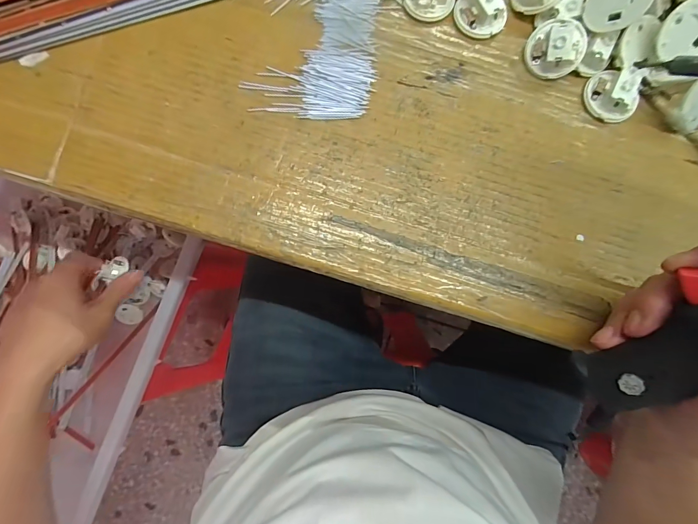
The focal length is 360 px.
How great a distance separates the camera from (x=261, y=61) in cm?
26.4

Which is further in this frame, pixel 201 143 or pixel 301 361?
pixel 301 361

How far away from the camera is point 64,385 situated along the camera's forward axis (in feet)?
1.641

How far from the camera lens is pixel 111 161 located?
255 millimetres

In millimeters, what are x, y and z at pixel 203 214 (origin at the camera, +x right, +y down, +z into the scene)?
(-104, -34, 254)

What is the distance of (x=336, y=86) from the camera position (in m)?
0.258

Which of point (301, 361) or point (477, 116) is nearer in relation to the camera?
point (477, 116)

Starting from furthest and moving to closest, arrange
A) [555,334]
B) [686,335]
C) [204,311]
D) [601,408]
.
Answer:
[204,311] > [555,334] > [601,408] > [686,335]

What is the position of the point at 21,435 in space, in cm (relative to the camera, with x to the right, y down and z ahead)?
(-27.5, 14.6, 29.8)

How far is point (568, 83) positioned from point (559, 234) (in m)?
0.113

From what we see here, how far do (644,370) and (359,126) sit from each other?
0.228 metres

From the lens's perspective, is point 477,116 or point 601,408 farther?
point 477,116

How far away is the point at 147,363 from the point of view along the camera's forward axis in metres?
0.481

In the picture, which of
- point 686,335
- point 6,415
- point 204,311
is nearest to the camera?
point 686,335

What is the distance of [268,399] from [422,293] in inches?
9.65

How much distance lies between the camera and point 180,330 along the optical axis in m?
0.976

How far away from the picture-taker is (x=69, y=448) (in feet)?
1.734

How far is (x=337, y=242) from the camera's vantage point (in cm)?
25.3

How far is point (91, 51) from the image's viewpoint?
26.0 cm

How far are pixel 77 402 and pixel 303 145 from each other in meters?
0.511

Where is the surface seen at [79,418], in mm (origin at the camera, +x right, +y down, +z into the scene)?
(-382, 222, 504)

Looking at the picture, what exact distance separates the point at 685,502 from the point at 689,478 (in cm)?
2.3

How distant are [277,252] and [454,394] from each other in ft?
1.075
